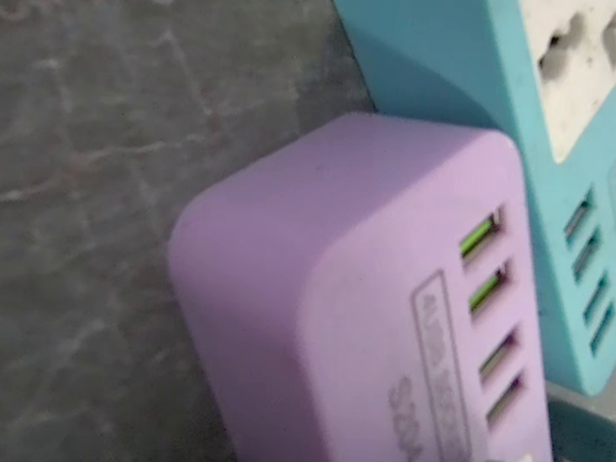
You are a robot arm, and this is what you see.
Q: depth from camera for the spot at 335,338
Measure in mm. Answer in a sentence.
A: It's 69mm away.
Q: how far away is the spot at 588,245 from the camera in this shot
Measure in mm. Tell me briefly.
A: Close to 112mm.
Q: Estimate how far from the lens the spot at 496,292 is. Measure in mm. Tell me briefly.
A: About 90mm.
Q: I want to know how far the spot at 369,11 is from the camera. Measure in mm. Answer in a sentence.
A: The camera is 91mm from the spot at 369,11.
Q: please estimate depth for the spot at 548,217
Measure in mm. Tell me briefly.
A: Depth: 96mm.
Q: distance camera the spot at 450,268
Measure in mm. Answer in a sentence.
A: The camera is 80mm from the spot at 450,268.
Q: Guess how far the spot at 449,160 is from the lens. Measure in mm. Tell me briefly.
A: Roughly 77mm from the viewpoint.
